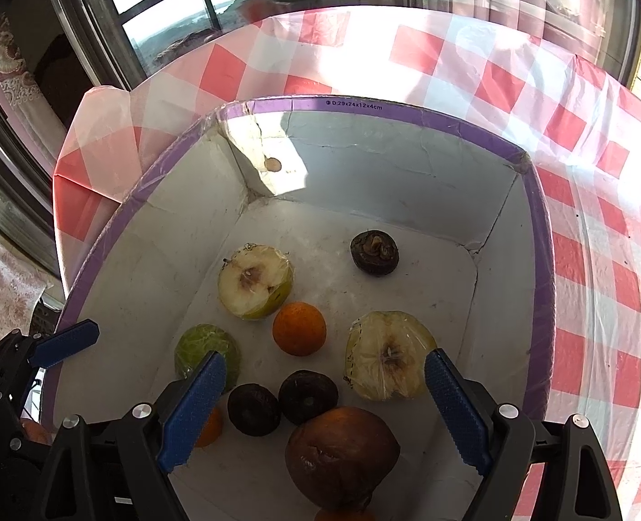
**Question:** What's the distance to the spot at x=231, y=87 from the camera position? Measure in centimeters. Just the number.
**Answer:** 25.3

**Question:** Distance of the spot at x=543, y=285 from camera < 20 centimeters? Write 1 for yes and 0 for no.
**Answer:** 1

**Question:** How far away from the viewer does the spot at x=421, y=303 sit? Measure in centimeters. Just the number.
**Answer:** 20.9

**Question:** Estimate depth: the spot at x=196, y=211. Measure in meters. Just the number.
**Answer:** 0.228

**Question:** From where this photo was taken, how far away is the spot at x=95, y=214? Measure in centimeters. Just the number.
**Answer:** 15.5

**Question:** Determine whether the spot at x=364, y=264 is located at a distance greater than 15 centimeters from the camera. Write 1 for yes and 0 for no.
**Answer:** 1

